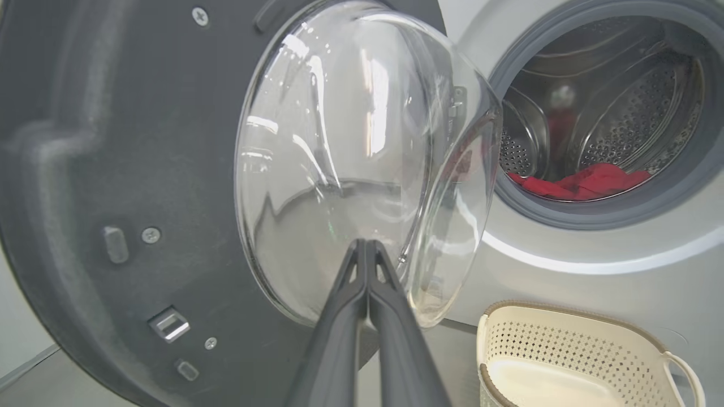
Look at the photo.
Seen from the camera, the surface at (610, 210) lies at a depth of 0.396 m.
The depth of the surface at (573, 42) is 0.506 m.
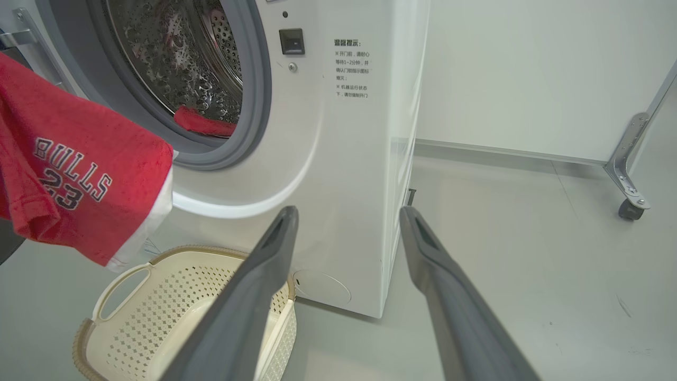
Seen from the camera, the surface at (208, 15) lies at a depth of 0.526 m.
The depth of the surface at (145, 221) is 0.219 m.
